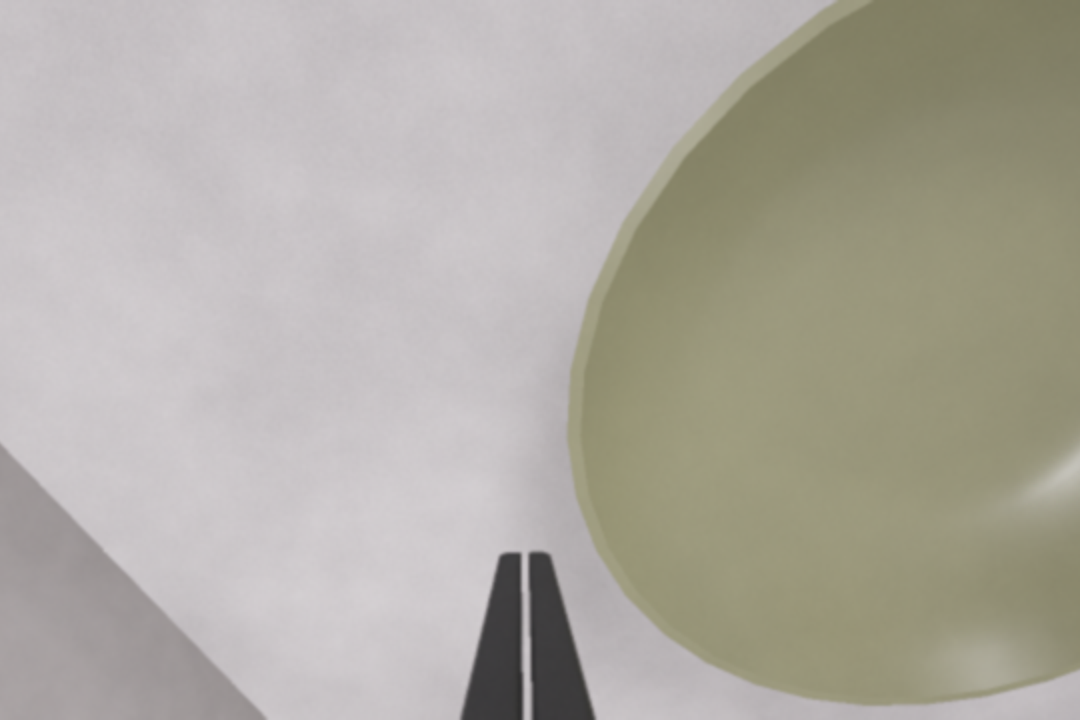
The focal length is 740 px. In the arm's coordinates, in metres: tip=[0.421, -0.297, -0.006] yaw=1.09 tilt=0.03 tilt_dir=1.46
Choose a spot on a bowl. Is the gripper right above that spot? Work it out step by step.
Bowl: at (891, 357)
Spot straight below the gripper: (514, 375)
Error right in the picture: about 0.097 m
Error up in the picture: about 0.004 m
Picture right, in the arm's axes = (cos(yaw), sin(yaw)) = (cos(1.09), sin(1.09)) = (0.462, 0.887)
Picture up, in the arm's axes = (-sin(yaw), cos(yaw)) = (-0.887, 0.462)
Move = error right * picture right + error up * picture up = 0.097 * (0.462, 0.887) + 0.004 * (-0.887, 0.462) = (0.041, 0.088) m
Goal = tip + move = (0.421, -0.297) + (0.041, 0.088) = (0.462, -0.209) m
Distance to move = sqrt(0.041^2 + 0.088^2) = 0.097 m
Lined up (within 0.02 m)? 0.097 >= 0.02, so no
